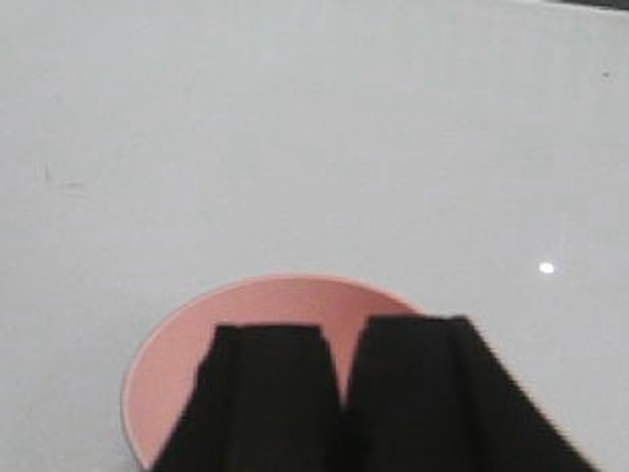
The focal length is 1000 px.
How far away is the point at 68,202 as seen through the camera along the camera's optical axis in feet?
1.921

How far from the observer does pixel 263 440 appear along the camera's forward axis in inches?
3.47

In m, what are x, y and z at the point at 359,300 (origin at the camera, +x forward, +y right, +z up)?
(0.451, 0.020, -0.028)

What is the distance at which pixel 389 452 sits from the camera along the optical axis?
0.089 metres

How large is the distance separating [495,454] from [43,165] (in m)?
0.566

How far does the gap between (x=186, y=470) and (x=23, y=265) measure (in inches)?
18.73

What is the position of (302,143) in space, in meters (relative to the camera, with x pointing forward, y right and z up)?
(0.653, -0.008, 0.060)

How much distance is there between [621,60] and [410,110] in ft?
0.642

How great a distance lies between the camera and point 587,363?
49.7cm

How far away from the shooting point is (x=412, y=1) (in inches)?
33.52

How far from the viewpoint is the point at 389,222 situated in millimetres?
585

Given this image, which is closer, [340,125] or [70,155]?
[70,155]

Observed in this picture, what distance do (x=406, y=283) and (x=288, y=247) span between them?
7.0 cm

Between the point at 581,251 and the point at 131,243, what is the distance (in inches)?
9.92

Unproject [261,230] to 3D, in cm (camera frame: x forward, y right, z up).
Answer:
(57.2, -3.0, 0.3)

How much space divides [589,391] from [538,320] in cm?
5.1

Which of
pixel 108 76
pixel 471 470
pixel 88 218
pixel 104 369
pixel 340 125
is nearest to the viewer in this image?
pixel 471 470

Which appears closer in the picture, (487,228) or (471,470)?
(471,470)

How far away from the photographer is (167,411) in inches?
16.21

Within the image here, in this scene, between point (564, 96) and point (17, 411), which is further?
point (564, 96)

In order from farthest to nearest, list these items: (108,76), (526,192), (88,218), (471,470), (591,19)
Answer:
(591,19), (108,76), (526,192), (88,218), (471,470)

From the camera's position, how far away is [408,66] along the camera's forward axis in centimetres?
75.0

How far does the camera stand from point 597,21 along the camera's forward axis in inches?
32.59
